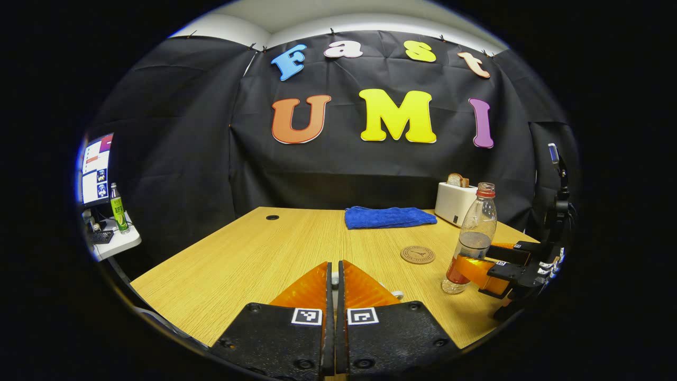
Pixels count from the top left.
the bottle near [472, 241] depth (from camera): 162 millimeters
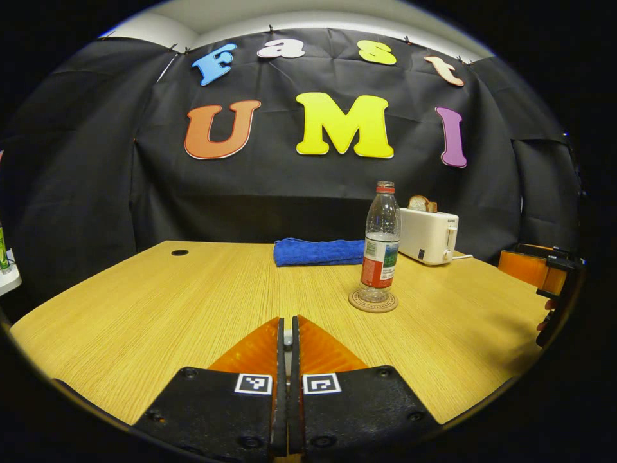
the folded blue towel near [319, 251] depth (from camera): 549 millimeters
